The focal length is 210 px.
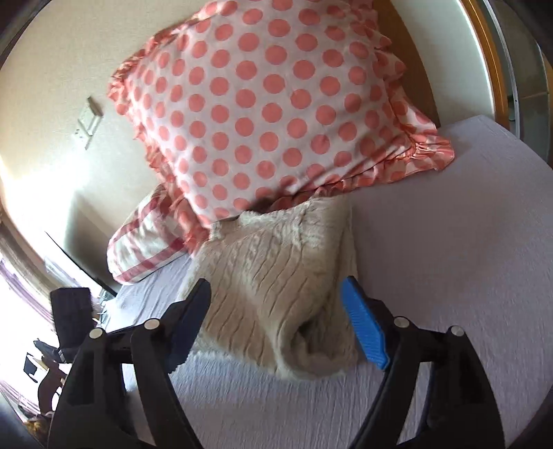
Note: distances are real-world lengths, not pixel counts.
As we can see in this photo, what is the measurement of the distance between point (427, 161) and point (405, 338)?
27.4cm

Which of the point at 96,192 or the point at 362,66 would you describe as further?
the point at 96,192

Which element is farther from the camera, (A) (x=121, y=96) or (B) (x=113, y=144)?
(B) (x=113, y=144)

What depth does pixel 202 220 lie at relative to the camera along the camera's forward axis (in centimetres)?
36.1

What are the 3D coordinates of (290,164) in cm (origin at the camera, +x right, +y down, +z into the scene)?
(2.2, -8.9, 31.0)

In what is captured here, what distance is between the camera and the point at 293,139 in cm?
29.3

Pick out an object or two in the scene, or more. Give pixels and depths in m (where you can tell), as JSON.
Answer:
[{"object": "polka-dot pillow", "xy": [270, 103], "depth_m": 0.273}, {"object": "socket", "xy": [86, 124]}]

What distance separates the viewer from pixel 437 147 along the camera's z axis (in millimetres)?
235

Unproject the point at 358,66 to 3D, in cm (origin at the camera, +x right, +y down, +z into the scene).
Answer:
(11.5, -21.7, 21.6)

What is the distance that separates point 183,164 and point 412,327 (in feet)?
1.181

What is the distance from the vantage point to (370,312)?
75 mm

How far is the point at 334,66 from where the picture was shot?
221 mm

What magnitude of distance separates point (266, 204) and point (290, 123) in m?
0.137

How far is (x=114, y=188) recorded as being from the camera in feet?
1.820

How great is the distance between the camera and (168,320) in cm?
6.8

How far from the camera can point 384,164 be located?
28.2 cm

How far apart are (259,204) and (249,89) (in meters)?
0.183
